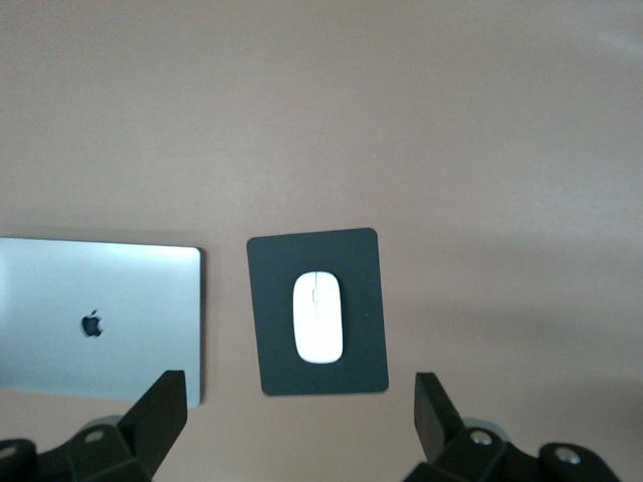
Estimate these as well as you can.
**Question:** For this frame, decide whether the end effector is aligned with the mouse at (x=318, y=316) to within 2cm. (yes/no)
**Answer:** No

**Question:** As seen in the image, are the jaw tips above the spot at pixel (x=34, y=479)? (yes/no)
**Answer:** Yes.

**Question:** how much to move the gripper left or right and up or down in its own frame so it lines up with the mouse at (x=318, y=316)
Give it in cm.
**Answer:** 0.3cm right / 5.0cm down.

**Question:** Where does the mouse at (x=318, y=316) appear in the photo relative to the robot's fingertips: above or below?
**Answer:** Above.

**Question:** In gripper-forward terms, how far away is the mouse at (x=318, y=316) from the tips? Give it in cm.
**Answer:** Roughly 29.9cm.

